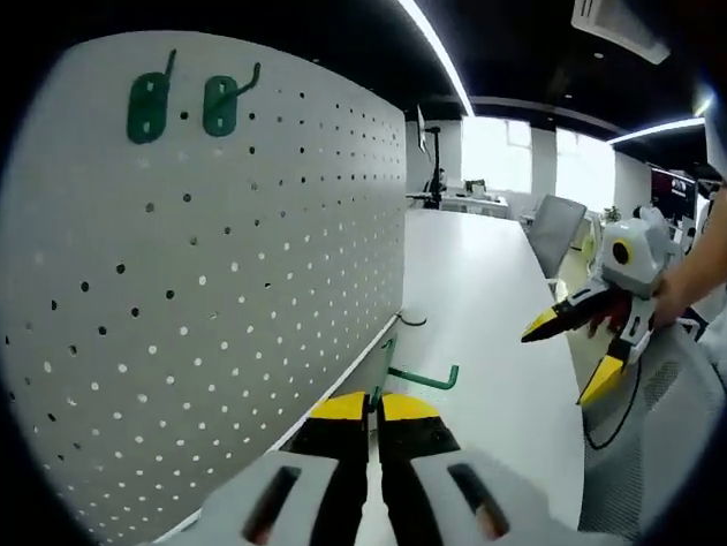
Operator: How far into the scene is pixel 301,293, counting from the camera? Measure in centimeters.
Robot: 21.7
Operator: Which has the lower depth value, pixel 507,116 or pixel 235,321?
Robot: pixel 235,321
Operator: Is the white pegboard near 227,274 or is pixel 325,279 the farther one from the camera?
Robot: pixel 325,279
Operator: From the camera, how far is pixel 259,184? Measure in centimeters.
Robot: 15.5
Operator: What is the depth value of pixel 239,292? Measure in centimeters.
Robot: 15.7
